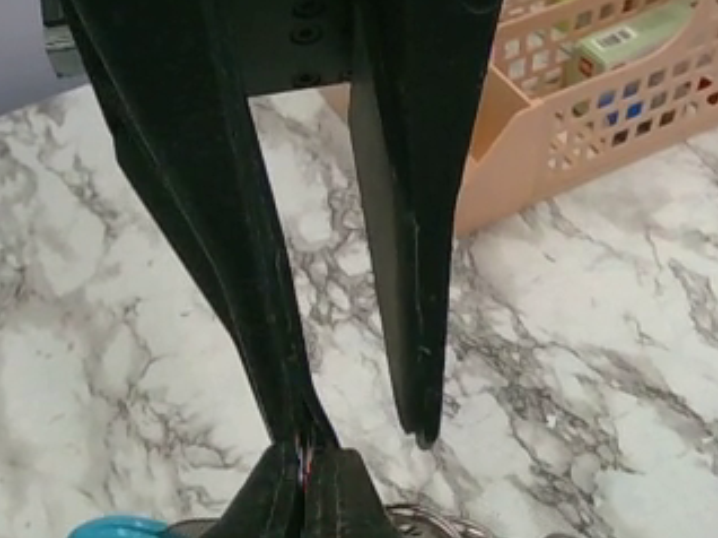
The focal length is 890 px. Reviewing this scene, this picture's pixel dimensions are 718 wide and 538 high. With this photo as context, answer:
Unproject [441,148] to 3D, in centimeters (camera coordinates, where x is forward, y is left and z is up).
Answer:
(13.7, -1.2, 1.8)

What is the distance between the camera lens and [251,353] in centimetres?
14.2

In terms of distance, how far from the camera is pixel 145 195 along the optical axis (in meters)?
0.177

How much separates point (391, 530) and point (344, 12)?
0.334ft

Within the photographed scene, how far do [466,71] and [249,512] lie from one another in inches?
2.75

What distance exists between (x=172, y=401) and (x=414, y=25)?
440 mm

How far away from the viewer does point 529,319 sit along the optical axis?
56.1cm

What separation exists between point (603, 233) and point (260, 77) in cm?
46.6

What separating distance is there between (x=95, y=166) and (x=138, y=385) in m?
0.213

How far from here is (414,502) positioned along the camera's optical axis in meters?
0.475

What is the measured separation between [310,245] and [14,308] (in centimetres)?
20.3

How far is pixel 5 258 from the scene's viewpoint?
0.623 meters

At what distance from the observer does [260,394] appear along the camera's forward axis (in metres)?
0.145

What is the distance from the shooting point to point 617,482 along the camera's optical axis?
482 millimetres

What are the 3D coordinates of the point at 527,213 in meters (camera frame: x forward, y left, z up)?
(0.623, -0.116, 0.037)

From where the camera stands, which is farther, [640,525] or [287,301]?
[640,525]

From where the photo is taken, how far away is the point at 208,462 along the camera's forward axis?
1.657 ft

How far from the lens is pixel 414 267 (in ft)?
0.471

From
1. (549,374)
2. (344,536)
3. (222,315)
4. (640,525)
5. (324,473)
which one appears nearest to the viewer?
(344,536)

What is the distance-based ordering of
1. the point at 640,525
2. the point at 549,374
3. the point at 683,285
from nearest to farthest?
1. the point at 640,525
2. the point at 549,374
3. the point at 683,285

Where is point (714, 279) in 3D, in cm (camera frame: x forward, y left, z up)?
(57.5, -22.9, -0.7)

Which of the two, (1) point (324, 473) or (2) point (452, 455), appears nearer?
(1) point (324, 473)

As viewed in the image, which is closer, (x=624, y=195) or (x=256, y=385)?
(x=256, y=385)
